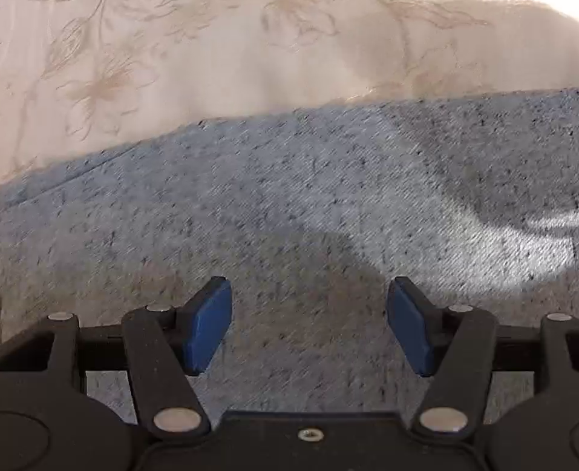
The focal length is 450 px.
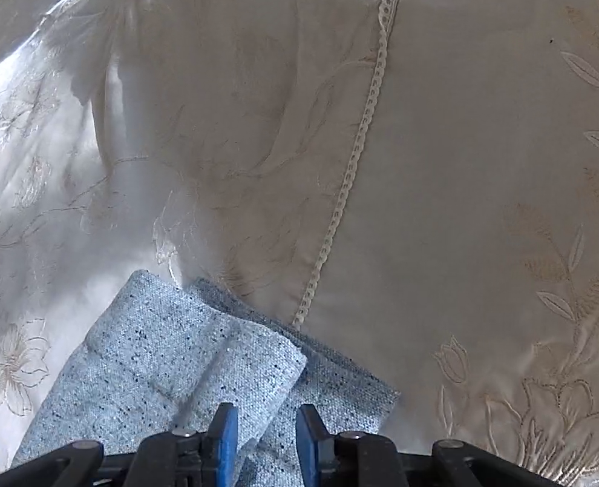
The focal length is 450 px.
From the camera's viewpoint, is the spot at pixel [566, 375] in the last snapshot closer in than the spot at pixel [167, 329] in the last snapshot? Yes.
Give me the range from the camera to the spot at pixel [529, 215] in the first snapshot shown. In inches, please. Looks like 5.9 inches.
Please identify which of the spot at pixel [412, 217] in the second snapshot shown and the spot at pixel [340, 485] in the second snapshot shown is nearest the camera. the spot at pixel [340, 485] in the second snapshot shown
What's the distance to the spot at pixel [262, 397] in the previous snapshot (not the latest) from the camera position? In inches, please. Estimated at 6.3 inches.
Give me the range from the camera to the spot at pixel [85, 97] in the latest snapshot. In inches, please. That's 15.7 inches.
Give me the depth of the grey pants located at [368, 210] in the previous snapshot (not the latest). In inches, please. Somewhere near 6.7 inches.
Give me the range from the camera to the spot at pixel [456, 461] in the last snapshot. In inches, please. Its depth is about 3.0 inches.
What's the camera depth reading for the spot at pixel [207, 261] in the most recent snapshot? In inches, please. Roughly 10.3 inches.
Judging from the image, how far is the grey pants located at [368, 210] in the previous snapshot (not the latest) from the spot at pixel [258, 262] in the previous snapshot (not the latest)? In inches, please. About 1.9 inches.
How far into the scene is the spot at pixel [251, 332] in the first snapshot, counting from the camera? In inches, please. About 6.6 inches from the camera.
